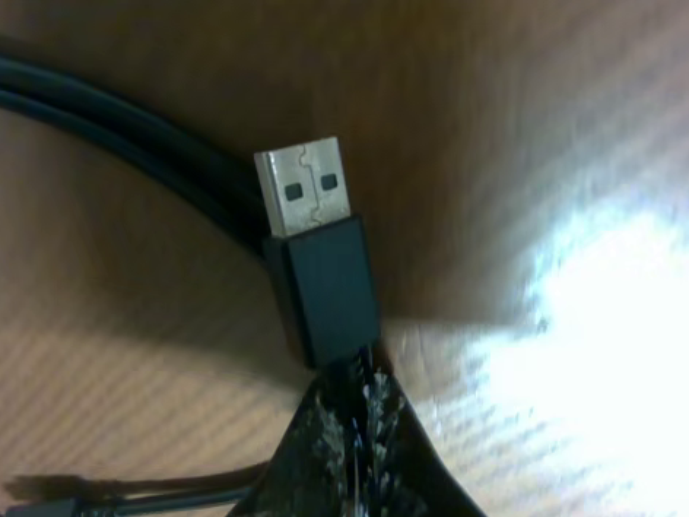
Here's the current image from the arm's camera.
Q: Let me know the depth of the spot at pixel (221, 402). [mm]
A: 103
Q: Is the spot at pixel (324, 412) or is the spot at pixel (110, 422) the farther one from the camera?
A: spot at pixel (110, 422)
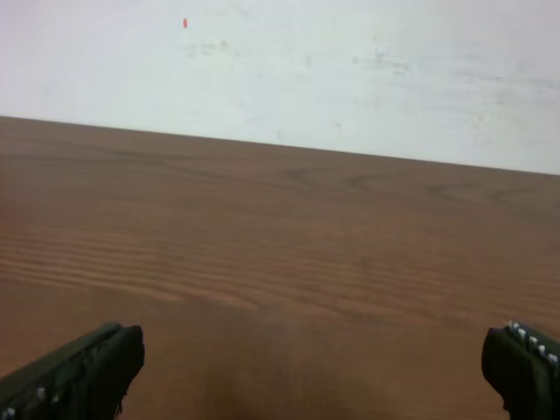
Q: Let me know the depth of the spot at pixel (309, 109). [mm]
A: 570
Q: Is the spot at pixel (503, 116) or is the spot at pixel (63, 256) the farther one from the camera?
A: spot at pixel (503, 116)
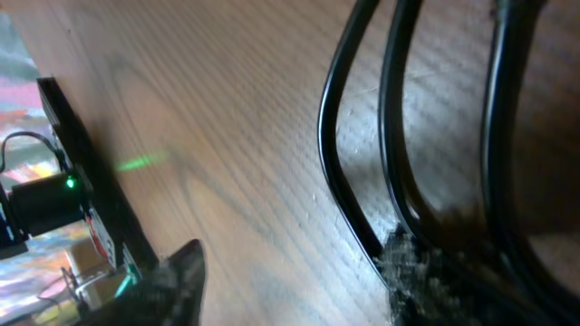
Q: Let me know the depth of the spot at pixel (167, 42). [mm]
A: 160
Q: Is the spot at pixel (184, 81) or is the spot at pixel (371, 111) the farther one from the camera?
A: spot at pixel (184, 81)
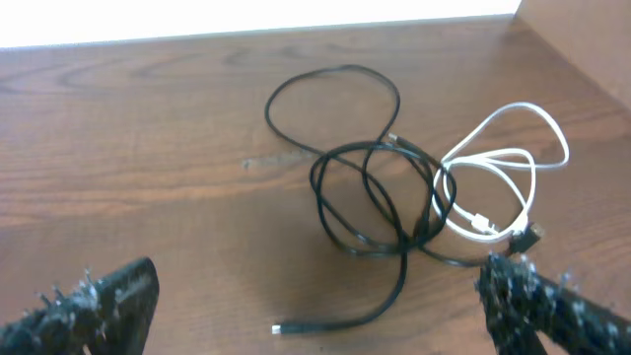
Q: Let me know the depth of the spot at pixel (322, 39). [mm]
A: 544
Q: Is the spot at pixel (403, 304) or is the spot at pixel (62, 103) the farther one from the camera?
A: spot at pixel (62, 103)
